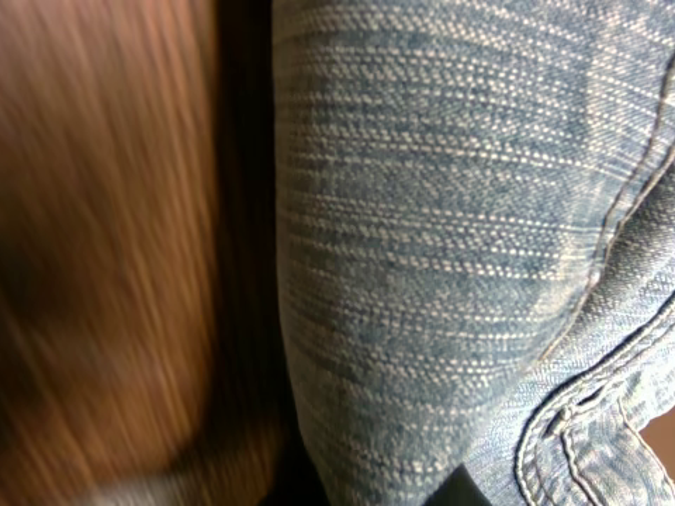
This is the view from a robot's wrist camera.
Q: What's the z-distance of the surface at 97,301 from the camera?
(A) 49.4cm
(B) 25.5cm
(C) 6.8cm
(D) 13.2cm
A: (C)
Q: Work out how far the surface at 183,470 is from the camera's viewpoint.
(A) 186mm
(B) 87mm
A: (B)
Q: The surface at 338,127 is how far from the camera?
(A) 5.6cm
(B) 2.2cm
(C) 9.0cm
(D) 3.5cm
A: (A)
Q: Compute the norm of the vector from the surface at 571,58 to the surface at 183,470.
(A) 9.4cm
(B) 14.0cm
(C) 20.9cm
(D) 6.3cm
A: (A)
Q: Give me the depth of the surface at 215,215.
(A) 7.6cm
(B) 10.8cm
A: (A)
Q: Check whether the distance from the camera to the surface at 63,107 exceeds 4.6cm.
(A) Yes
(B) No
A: (A)
